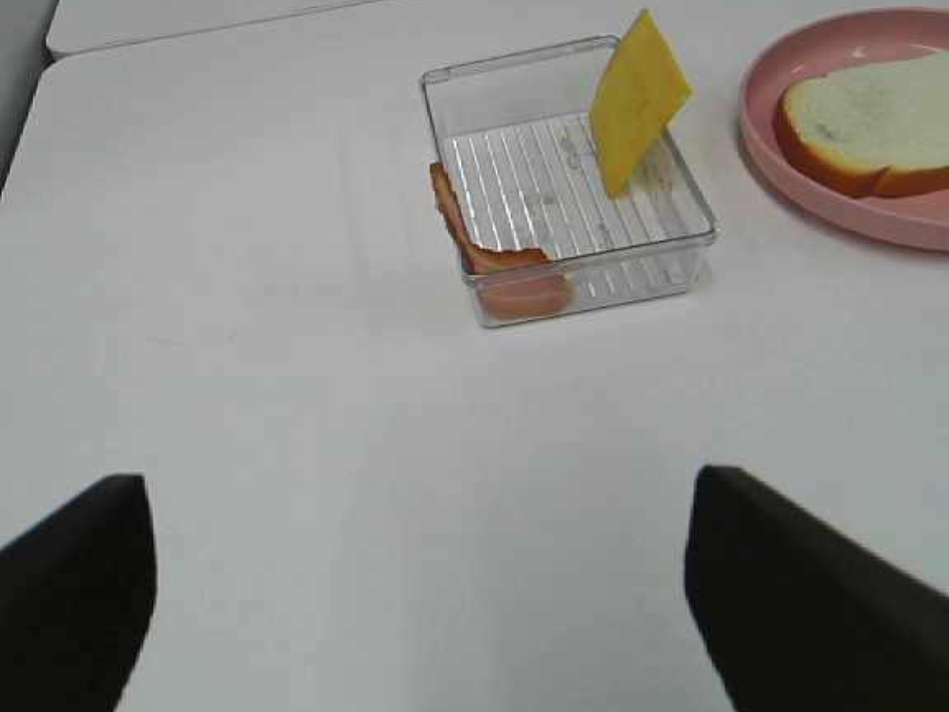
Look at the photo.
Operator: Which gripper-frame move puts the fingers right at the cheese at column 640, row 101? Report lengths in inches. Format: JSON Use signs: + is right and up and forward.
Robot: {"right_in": 5.4, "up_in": 0.7, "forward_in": 15.5}
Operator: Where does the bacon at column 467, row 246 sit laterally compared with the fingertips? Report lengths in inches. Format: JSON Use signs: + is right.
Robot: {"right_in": 1.2}
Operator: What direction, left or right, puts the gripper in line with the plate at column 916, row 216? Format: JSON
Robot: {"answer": "right"}
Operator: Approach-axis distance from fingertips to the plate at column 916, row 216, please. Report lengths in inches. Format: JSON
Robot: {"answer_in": 12.2}
